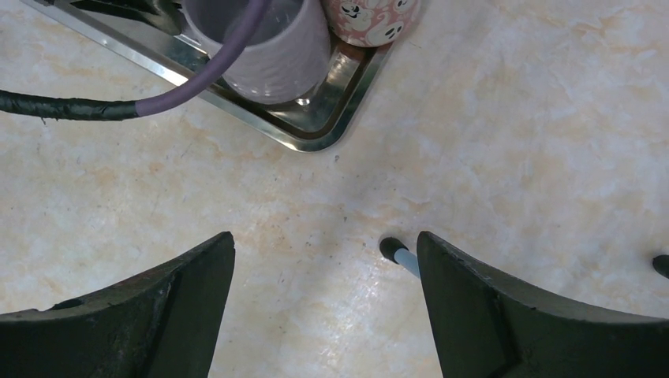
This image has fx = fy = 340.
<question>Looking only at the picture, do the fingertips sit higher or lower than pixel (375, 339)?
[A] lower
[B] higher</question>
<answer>B</answer>
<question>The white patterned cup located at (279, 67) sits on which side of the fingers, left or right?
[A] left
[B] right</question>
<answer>A</answer>
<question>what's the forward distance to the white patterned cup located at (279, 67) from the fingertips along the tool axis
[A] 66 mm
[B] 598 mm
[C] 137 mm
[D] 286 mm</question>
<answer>C</answer>
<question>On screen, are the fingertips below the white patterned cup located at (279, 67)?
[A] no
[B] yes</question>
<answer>B</answer>
